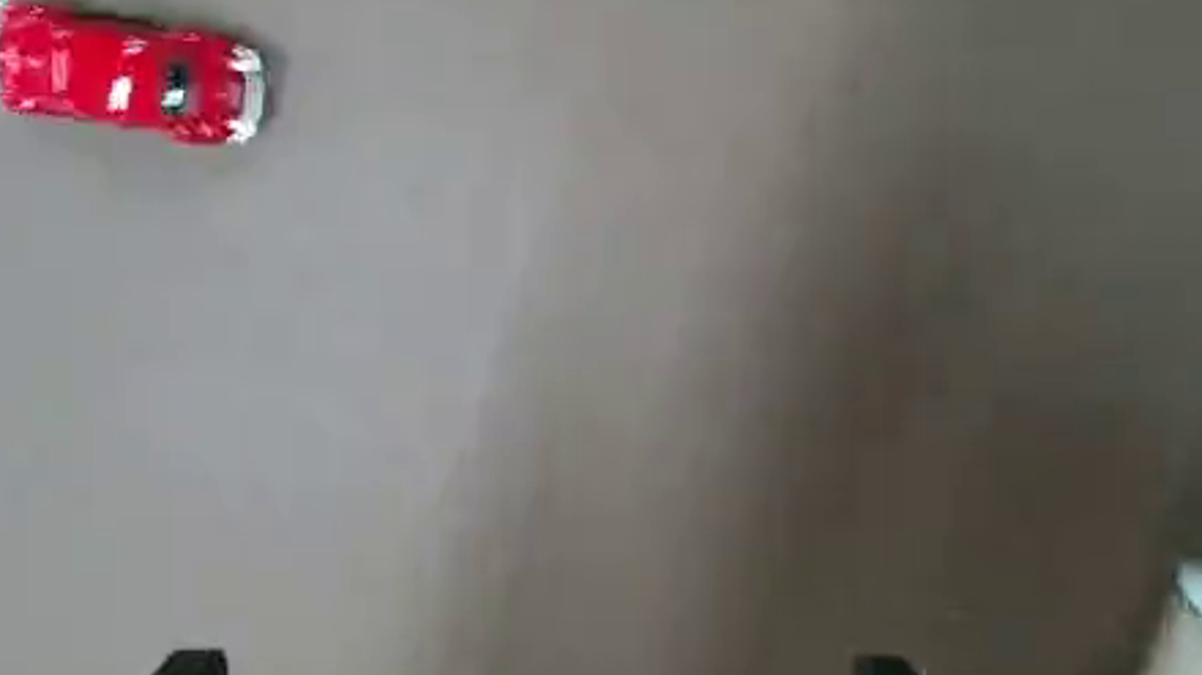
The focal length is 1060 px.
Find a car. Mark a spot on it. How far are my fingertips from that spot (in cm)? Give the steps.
Where the fingertips would meet: at (547, 670), depth ≈ 15.6 cm
Car: at (127, 72), depth ≈ 40.0 cm
Ahead = object depth - fingertip depth = 40.0 - 15.6 = 24.4 cm
Right of the fingertips ≈ -17.2 cm
Down from the fingertips ≈ -14.7 cm
Total distance = sqrt(ahead^2 + right^2 + down^2) = sqrt(24.4^2 + (-17.2)^2 + (-14.7)^2) = 33.3 cm
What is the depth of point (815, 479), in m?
0.464
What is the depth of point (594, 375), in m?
0.458
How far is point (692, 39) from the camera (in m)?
0.421
